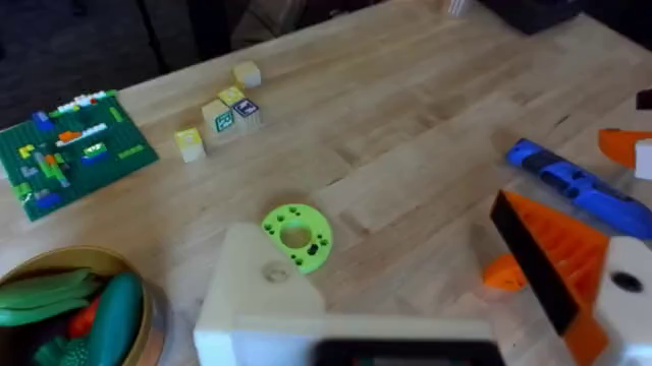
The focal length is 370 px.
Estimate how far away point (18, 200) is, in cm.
47.0
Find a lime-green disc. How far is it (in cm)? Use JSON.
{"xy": [292, 218], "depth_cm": 46.5}
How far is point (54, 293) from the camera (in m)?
0.33
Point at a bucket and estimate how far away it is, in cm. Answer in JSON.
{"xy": [96, 258], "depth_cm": 35.5}
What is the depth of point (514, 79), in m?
0.68
